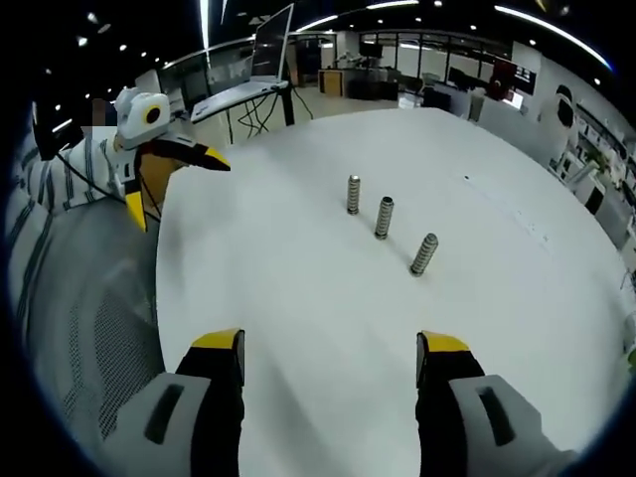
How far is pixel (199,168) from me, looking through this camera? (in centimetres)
approximately 45.2 cm
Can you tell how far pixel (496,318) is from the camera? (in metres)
approximately 0.172 m
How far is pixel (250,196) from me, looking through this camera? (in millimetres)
approximately 340 mm
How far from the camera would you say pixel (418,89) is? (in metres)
approximately 3.661 m
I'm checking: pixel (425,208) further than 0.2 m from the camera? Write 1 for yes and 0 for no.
1
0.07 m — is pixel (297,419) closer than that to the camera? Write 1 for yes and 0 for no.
0
